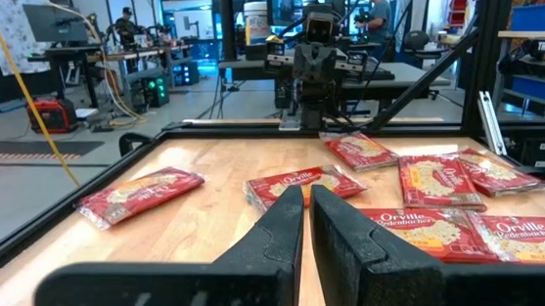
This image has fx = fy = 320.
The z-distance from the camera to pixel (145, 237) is 40.6 centimeters.
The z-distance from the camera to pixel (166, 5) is 501.8 centimeters.
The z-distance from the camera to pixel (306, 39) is 58.9 centimeters.
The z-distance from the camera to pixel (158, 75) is 485.0 centimeters.
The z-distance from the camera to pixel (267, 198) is 45.8 centimeters.
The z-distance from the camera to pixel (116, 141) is 339.6 centimeters.
